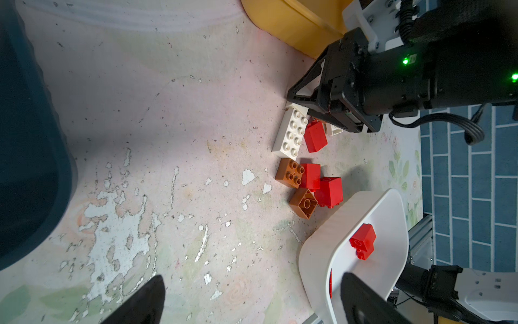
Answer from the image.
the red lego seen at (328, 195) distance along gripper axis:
18.0 cm
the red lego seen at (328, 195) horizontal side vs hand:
right
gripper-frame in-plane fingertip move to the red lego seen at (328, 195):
11.9 cm right; 7.1 cm down
